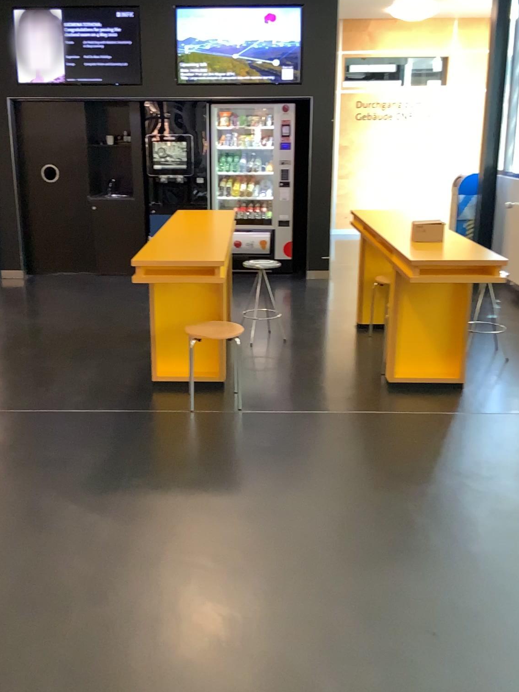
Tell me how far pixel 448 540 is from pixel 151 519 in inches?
47.4

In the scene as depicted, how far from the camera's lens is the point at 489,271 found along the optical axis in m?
4.02

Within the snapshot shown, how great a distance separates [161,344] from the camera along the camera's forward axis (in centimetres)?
459

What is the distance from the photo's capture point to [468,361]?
5.05m

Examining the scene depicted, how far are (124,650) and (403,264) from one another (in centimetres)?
252

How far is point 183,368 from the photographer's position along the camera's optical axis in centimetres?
463

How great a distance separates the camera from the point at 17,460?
11.7 ft

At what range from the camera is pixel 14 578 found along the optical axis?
8.71 ft

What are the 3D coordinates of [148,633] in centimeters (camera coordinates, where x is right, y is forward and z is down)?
(-36, 239, 93)

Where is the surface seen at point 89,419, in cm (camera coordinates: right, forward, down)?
(-95, 407, 41)

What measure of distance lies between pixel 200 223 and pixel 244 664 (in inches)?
98.7

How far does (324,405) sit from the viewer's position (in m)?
4.35

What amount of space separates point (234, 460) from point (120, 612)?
1241 millimetres

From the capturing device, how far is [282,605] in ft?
8.35

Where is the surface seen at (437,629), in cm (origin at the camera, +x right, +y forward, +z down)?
(58, 244, 92)

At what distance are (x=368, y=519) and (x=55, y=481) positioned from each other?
1425mm

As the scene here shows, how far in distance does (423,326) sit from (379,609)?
231 cm

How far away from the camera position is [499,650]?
236 cm

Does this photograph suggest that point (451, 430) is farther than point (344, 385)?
No
